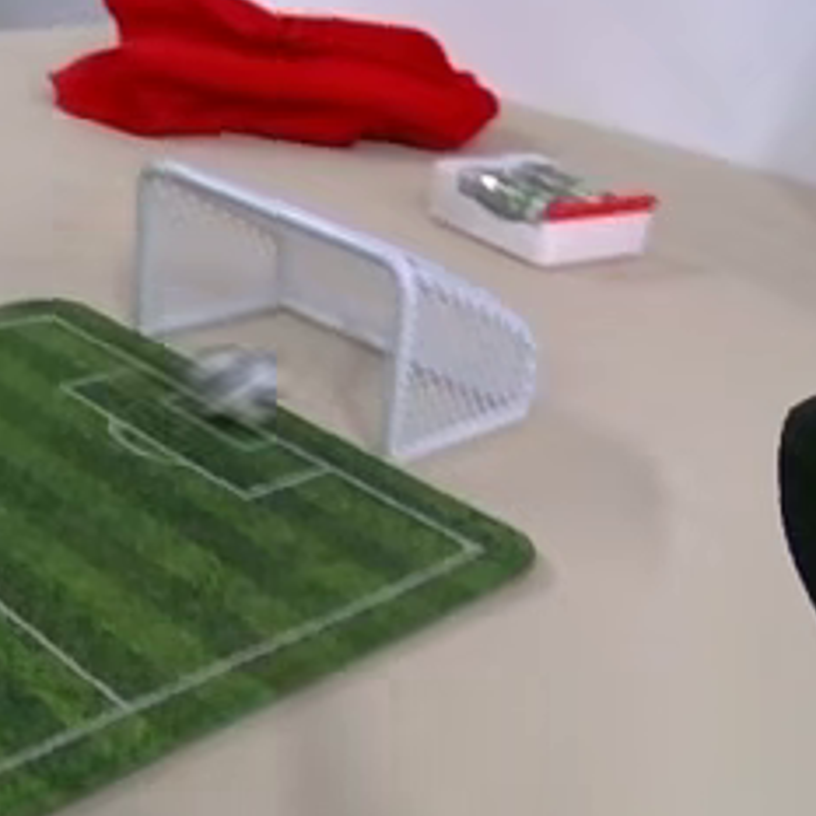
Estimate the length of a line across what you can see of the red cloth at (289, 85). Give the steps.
Physical size ≈ 18.8 cm
Opposite edges: (122, 39), (469, 135)
Size in pixels = √((469 − 122)² + (135 − 39)²) = 360 px
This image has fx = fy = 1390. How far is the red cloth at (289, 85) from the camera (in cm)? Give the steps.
Depth = focal length × physical size ÷ size in pixels = 1390 × 18.8 ÷ 360 = 72.6 cm
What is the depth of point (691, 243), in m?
0.596
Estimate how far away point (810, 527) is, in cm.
9.6
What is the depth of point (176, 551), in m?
0.305
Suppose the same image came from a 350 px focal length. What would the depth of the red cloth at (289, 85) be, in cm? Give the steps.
Depth = focal length × physical size ÷ size in pixels = 350 × 18.8 ÷ 360 = 18.3 cm
